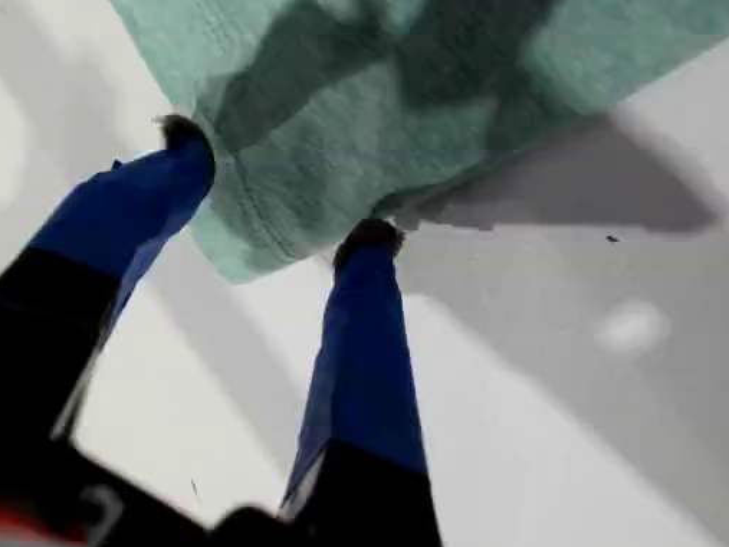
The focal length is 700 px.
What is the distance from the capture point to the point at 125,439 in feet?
0.91

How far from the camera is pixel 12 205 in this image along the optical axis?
242 millimetres

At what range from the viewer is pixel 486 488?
164 mm

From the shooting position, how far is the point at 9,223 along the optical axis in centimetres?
25.0
